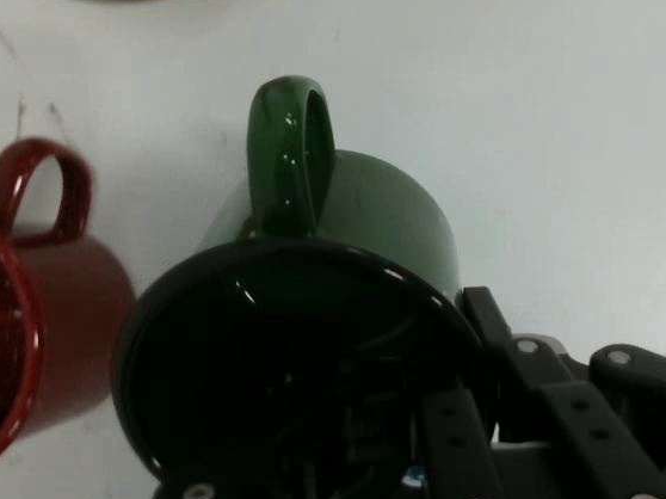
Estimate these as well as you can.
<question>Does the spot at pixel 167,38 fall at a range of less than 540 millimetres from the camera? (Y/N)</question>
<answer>Y</answer>
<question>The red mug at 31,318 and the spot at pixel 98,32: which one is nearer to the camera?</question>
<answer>The red mug at 31,318</answer>
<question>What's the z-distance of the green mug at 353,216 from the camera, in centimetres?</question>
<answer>About 16.4 centimetres</answer>
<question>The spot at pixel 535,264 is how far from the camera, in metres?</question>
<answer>About 0.273 metres</answer>
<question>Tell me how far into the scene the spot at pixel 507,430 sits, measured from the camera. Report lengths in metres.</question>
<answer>About 0.149 metres</answer>
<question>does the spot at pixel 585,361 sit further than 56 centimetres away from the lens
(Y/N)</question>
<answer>N</answer>
